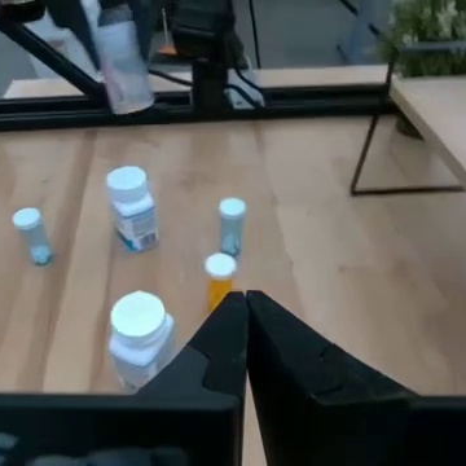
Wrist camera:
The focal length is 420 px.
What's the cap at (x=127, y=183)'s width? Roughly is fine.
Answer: 4 centimeters
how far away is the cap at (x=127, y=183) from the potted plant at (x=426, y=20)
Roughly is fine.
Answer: 40 centimeters
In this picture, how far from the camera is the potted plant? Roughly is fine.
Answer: 49 centimeters
